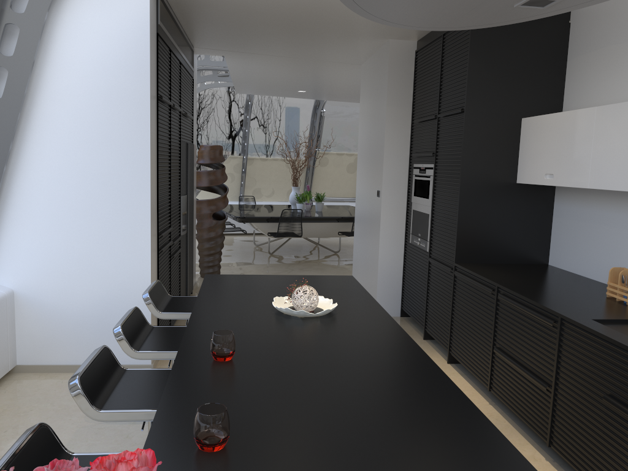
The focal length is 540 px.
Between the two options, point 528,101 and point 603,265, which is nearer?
point 603,265

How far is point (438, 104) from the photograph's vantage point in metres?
4.88

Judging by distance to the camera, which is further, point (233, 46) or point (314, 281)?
point (233, 46)

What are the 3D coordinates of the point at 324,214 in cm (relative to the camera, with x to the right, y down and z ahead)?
(18, -35, 937)

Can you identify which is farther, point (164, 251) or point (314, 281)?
point (164, 251)

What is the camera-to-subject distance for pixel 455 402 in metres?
1.78

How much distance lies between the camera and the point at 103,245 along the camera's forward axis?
4.00 m

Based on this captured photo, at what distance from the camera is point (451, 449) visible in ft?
4.85

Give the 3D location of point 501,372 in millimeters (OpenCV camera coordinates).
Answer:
(1251, 913, 3621)

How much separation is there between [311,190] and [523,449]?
1008 cm

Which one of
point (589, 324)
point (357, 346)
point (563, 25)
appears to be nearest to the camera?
point (357, 346)

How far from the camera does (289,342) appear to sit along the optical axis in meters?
2.32

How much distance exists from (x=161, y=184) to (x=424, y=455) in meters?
3.45

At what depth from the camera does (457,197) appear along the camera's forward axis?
4436 mm

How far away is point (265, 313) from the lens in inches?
108

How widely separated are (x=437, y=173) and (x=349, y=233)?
4561 millimetres

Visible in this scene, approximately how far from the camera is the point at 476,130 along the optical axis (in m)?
4.31

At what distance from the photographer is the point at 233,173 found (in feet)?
39.7

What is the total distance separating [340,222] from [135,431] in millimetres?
6355

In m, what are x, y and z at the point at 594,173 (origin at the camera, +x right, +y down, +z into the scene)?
(1.77, -0.39, 3.42)

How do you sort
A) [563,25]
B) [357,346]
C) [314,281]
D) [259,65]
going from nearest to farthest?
[357,346]
[314,281]
[563,25]
[259,65]

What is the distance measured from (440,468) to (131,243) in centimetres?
316

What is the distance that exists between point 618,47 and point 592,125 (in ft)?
2.38
